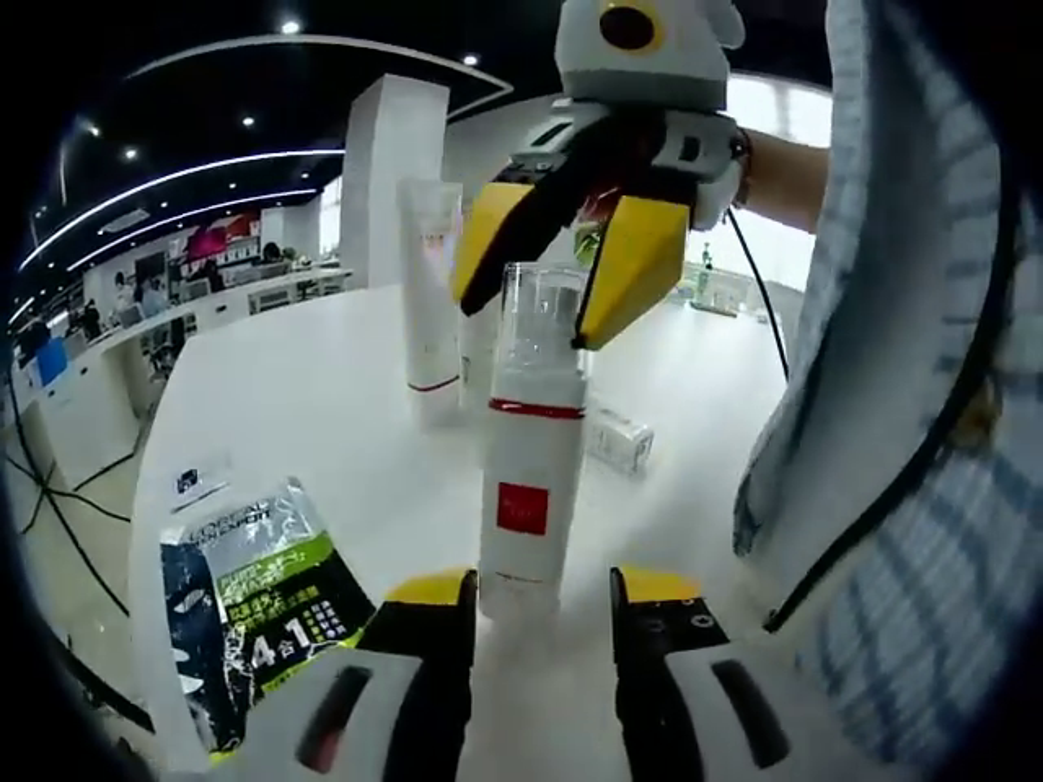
Q: Can you tell whether the small white bottle near (538, 406) is broader than 1 centimeter?
A: Yep
Q: Give the 3D distance separating the green packet near (290, 598) and the white tube near (429, 204). Use centimetres. A rough figure will do.
A: About 24 centimeters
